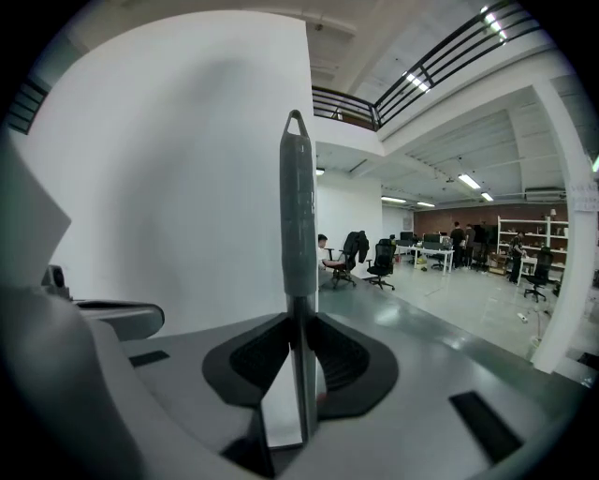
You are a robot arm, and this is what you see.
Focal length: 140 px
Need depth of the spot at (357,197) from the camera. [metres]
3.51 meters
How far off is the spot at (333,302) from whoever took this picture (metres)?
2.12 meters
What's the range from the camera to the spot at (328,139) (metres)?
1.74 meters
